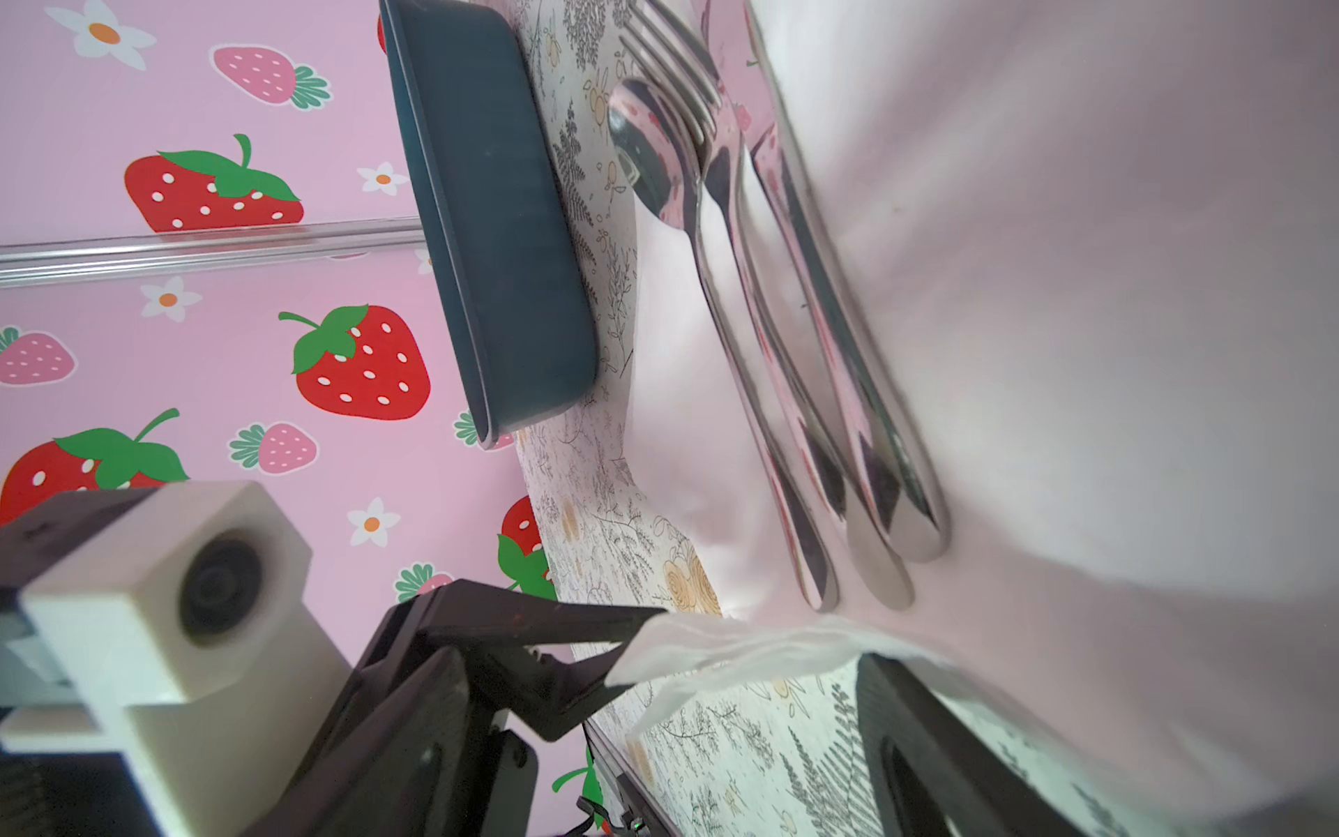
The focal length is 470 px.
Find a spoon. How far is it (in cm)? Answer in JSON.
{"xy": [648, 132], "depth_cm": 14.3}
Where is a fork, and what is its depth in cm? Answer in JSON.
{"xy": [671, 54], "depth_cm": 14.5}
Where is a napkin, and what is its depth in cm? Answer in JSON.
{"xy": [1076, 169], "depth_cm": 6.7}
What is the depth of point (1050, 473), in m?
0.078
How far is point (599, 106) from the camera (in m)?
0.200
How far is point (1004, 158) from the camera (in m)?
0.074
